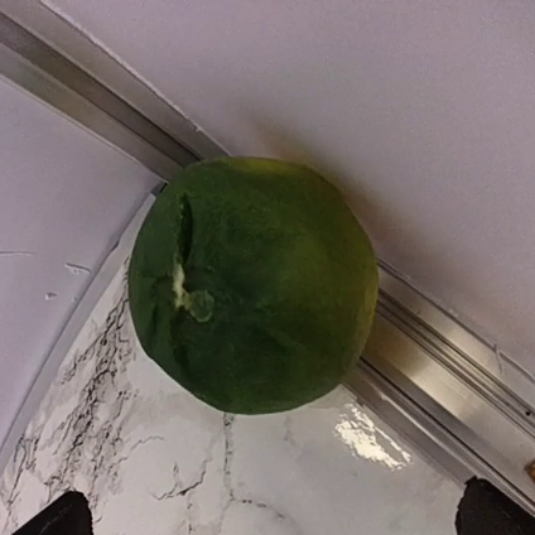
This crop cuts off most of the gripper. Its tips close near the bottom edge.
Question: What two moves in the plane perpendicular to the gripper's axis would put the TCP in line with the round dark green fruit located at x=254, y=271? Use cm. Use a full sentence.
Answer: The sideways and vertical offset from the gripper's axis to the round dark green fruit located at x=254, y=271 is 0.4 centimeters left and 5.0 centimeters up.

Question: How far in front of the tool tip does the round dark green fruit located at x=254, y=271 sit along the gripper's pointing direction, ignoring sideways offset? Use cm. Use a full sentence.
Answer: Ignoring sideways offset, the round dark green fruit located at x=254, y=271 is ahead of the fingertips along the tool axis by 3.0 centimeters.

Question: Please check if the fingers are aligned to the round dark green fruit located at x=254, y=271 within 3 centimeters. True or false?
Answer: false

